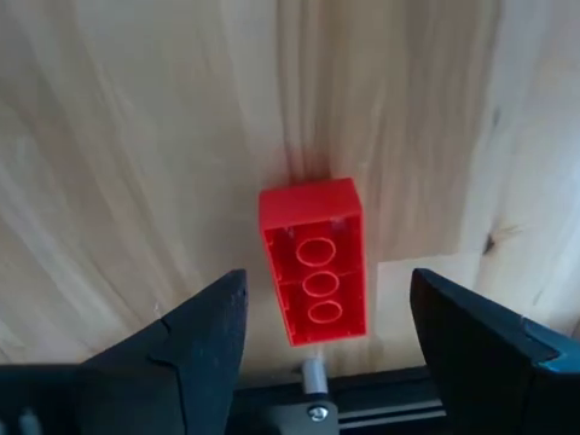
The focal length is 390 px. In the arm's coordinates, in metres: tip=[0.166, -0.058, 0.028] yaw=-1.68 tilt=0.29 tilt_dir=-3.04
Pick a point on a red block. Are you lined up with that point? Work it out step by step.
Red block: pixel (313, 261)
Going straight down, the gripper lands at: (326, 243)
Error right in the image ≈ -0.004 m
Error up in the image ≈ -0.008 m
Image right, in the arm's axes = (cos(yaw), sin(yaw)) = (cos(-1.68), sin(-1.68)) = (-0.109, -0.994)
Image up, in the arm's axes = (-sin(yaw), cos(yaw)) = (0.994, -0.109)
Move = error right × image right + error up × image up = -0.004 × (-0.109, -0.994) + (-0.008) × (0.994, -0.109) = (-0.008, 0.005) m
New position = tip + move = (0.166, -0.058) + (-0.008, 0.005) = (0.158, -0.053) m
Length of the move = √((-0.008)² + 0.005²) = 0.009 m
Lined up (within 0.02 m)? 0.009 < 0.02, so yes
